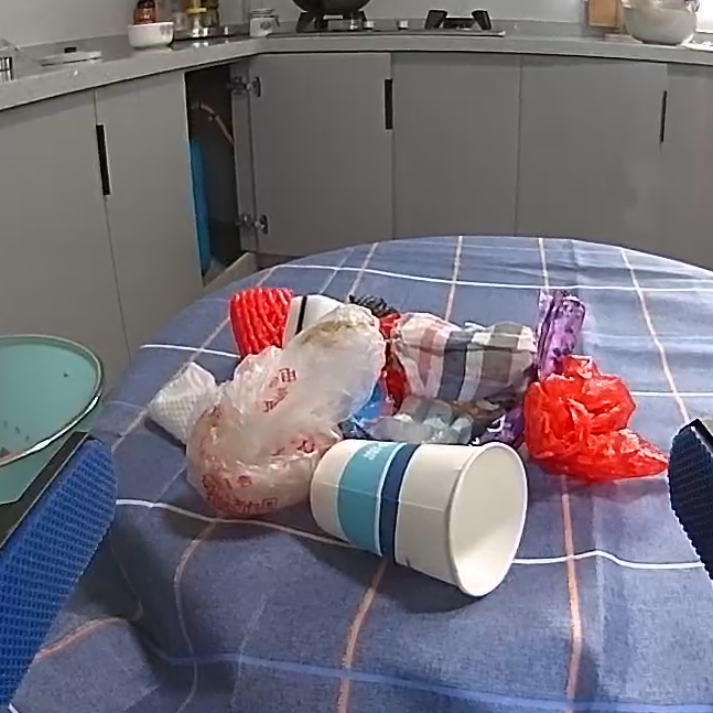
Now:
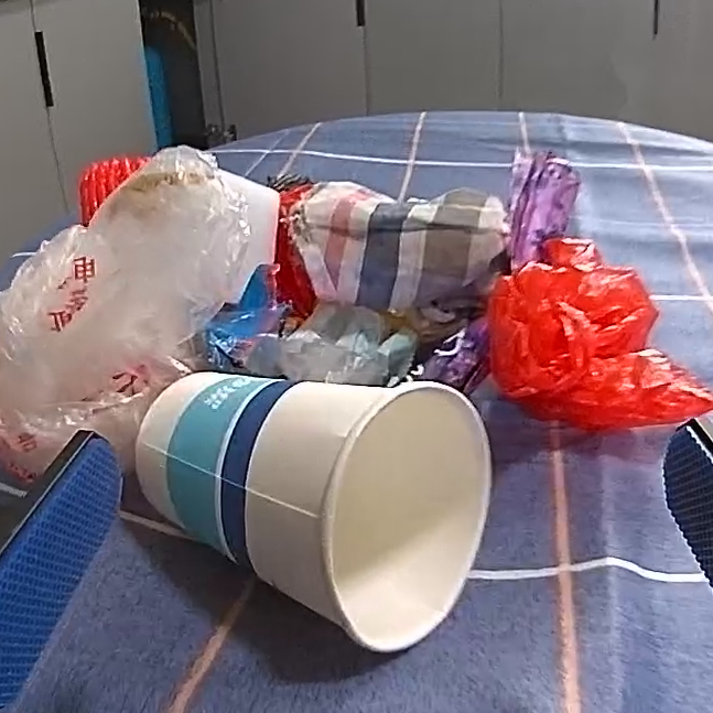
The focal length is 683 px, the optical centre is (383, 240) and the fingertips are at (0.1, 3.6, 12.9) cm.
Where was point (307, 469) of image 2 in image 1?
[438, 489]
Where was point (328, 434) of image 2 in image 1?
[449, 471]
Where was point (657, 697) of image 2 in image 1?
[625, 623]
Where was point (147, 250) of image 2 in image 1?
[327, 366]
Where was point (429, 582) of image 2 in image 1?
[496, 559]
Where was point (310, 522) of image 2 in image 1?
[442, 518]
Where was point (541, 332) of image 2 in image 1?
[558, 418]
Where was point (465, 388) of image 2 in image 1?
[514, 449]
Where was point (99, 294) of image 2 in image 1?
[294, 391]
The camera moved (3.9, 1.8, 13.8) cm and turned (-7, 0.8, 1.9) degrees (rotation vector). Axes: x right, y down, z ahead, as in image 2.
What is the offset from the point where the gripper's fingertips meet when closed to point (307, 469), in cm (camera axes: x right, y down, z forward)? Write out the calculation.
In image 1: (438, 489)
Lens distortion: too large to triangulate
Depth ≈ 14.3 cm
Right of the camera ≈ -1.7 cm
Down from the camera ≈ 5.0 cm
Offset = (right, down, depth) - fingertips = (-1.7, 5.0, 14.3) - (0.1, 3.6, 12.9) = (-1.8, 1.4, 1.4) cm
Is that point where the fingertips would close? maybe
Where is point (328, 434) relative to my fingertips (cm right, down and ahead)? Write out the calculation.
In image 1: (449, 471)
Lens distortion: too large to triangulate
Depth ≈ 14.7 cm
Right of the camera = (x - centre x) · depth / focal length = (328 - 383) · 14.7 / 683 = -1.2 cm
Down from the camera = (y - centre y) · depth / focal length = (434 - 240) · 14.7 / 683 = 4.2 cm
Offset = (right, down, depth) - fingertips = (-1.2, 4.2, 14.7) - (0.1, 3.6, 12.9) = (-1.3, 0.6, 1.8) cm
Is that point where the fingertips would close? no
